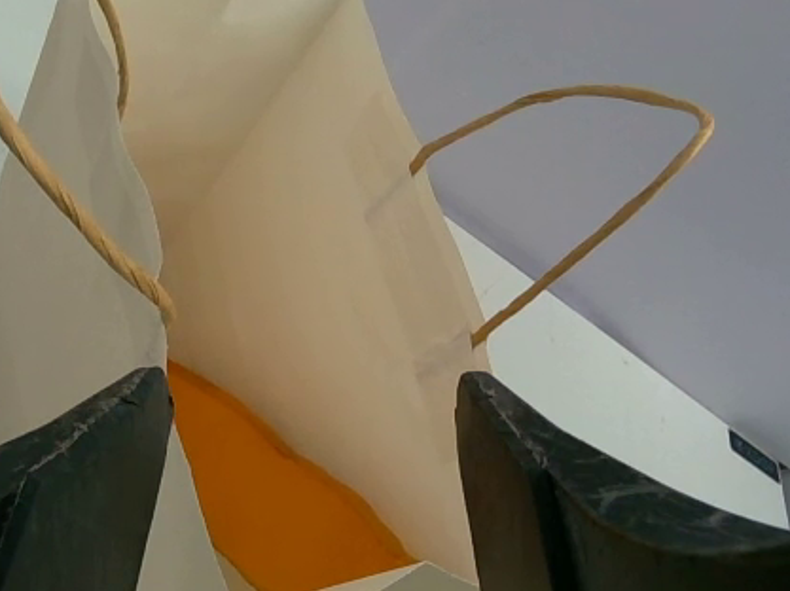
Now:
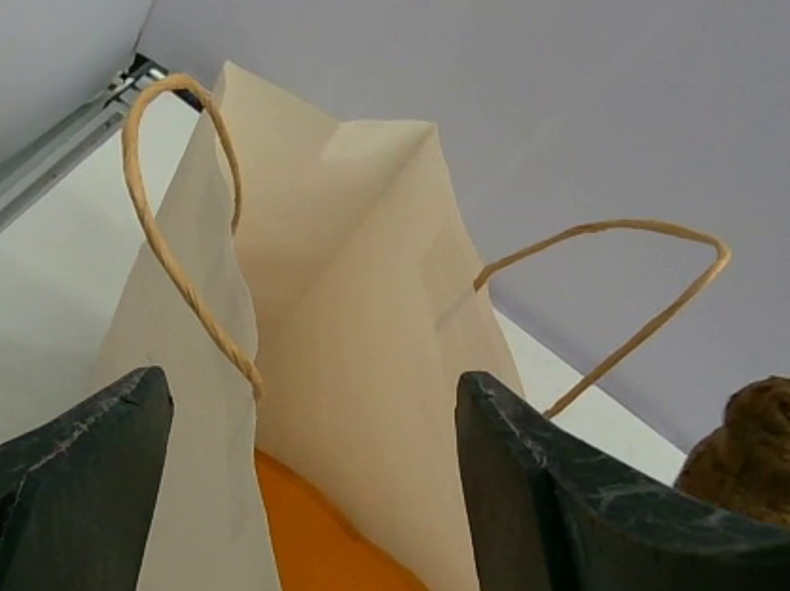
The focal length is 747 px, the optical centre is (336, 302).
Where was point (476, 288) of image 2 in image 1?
[412, 173]
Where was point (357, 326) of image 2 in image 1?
[274, 220]
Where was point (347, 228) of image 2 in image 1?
[257, 107]
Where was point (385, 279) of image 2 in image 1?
[304, 165]
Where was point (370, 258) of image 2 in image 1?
[285, 141]
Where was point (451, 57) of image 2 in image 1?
out of view
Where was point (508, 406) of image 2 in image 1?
on the gripper
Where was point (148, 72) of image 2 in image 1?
out of view
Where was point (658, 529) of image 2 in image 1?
on the gripper
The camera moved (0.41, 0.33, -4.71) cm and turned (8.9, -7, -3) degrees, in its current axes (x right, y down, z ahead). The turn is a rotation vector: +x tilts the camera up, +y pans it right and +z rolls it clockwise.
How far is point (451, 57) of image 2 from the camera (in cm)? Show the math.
Same point in image 1: out of view, so can't triangulate
Depth by eye: about 67.4 cm
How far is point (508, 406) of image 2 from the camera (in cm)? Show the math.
Same point in image 1: it moves with the camera, so can't triangulate
Depth by eye: about 12.0 cm
